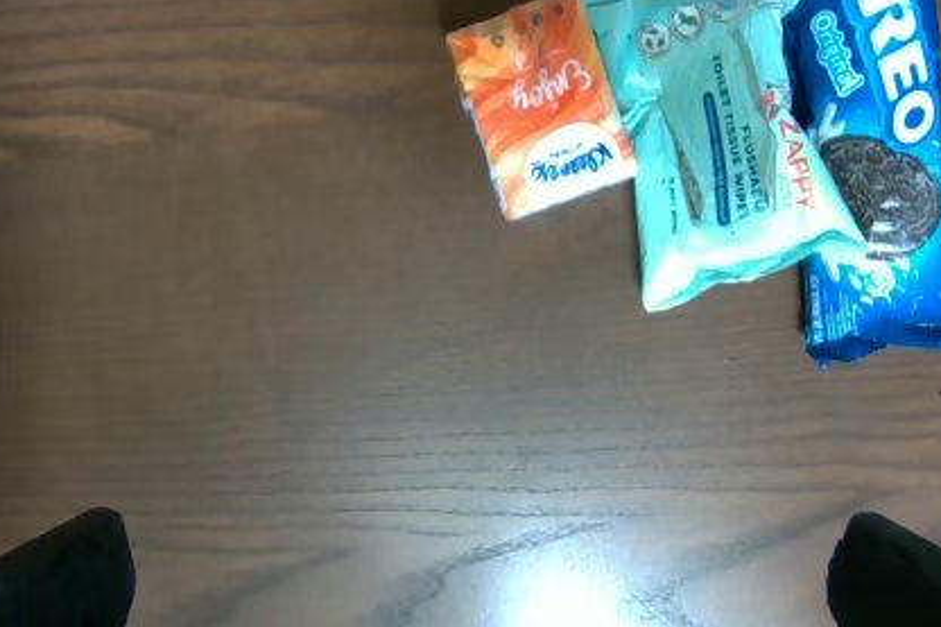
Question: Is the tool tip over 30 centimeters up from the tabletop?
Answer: no

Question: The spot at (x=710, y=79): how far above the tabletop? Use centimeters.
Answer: It's 3.6 centimeters up.

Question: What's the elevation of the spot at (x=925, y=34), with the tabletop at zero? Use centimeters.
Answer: Its height is 4.5 centimeters.

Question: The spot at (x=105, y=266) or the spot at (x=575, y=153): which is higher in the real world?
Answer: The spot at (x=575, y=153) is higher.

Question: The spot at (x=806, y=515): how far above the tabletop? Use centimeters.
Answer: Its height is 0.0 centimeters.

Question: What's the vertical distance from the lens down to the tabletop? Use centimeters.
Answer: The camera is at 30.5 centimeters.

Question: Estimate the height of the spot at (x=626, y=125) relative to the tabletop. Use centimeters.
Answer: Its height is 2.6 centimeters.

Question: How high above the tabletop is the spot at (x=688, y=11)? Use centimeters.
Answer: Its height is 3.3 centimeters.

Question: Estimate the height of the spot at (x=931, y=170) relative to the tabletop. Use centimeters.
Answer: Its height is 4.2 centimeters.

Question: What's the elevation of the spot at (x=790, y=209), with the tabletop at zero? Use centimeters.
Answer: It's 4.6 centimeters up.

